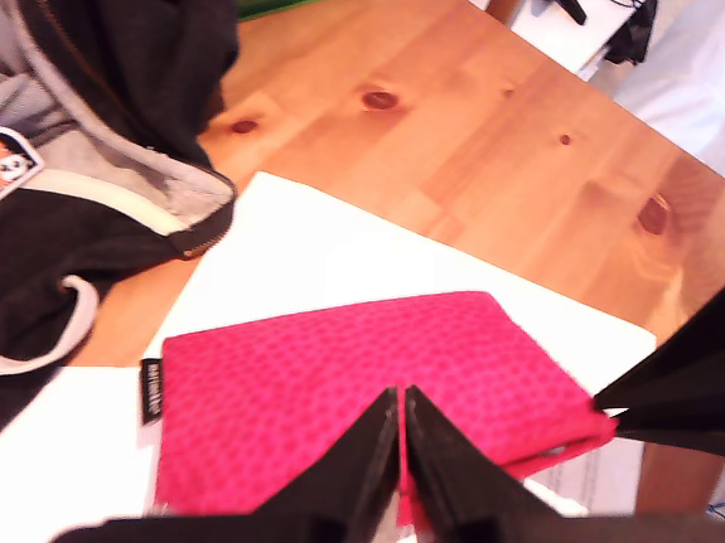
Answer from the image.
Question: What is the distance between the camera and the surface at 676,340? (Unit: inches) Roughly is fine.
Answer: About 10in

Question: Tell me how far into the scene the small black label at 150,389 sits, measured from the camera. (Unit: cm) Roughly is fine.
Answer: About 31cm

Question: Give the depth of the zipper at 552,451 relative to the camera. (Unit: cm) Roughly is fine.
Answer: About 25cm

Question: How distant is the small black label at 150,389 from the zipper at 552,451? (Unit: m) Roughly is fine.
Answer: About 0.21m

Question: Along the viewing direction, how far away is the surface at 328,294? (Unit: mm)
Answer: About 363mm

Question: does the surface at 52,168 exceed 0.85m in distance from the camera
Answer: Nope

